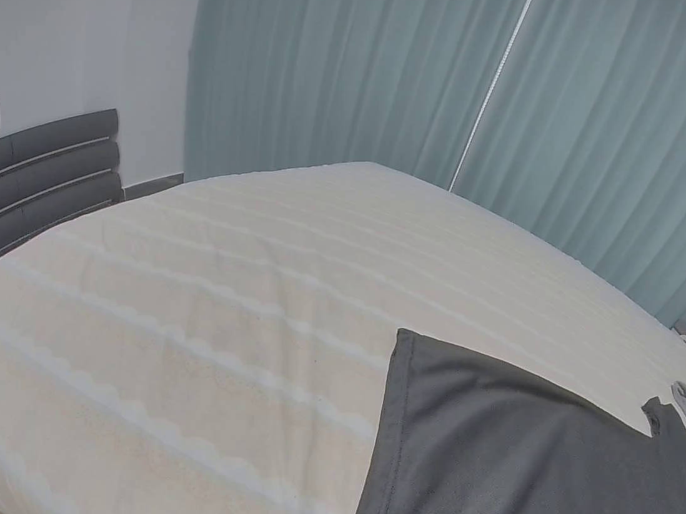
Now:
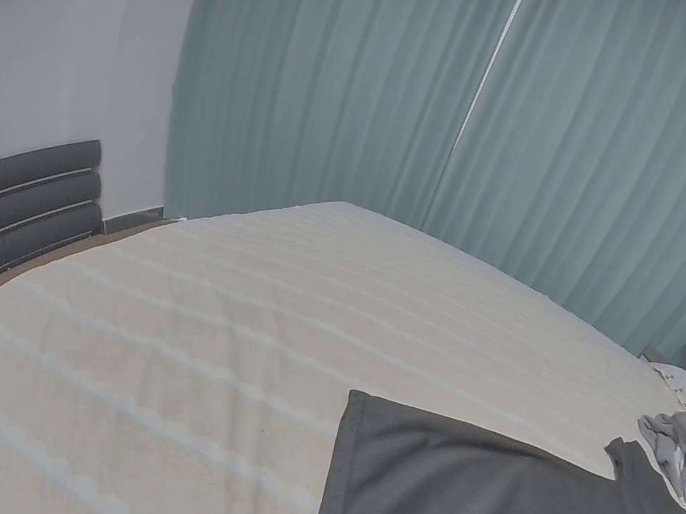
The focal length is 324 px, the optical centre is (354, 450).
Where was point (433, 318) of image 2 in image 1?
[471, 271]
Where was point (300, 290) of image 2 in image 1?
[339, 238]
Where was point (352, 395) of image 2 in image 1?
[401, 333]
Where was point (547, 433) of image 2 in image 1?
[587, 386]
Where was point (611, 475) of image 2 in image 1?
[649, 433]
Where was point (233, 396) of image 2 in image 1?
[283, 330]
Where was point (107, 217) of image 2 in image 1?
[126, 184]
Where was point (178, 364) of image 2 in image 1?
[226, 300]
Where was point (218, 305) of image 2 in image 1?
[259, 249]
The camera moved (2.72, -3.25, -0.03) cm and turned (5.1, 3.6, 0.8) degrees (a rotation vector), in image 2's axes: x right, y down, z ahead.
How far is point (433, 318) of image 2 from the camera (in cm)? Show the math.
Match in image 1: (471, 271)
Lens distortion: too large to triangulate
Estimated depth ~ 51.3 cm
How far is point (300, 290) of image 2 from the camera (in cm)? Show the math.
Match in image 1: (339, 238)
Lens distortion: too large to triangulate
Estimated depth ~ 44.3 cm
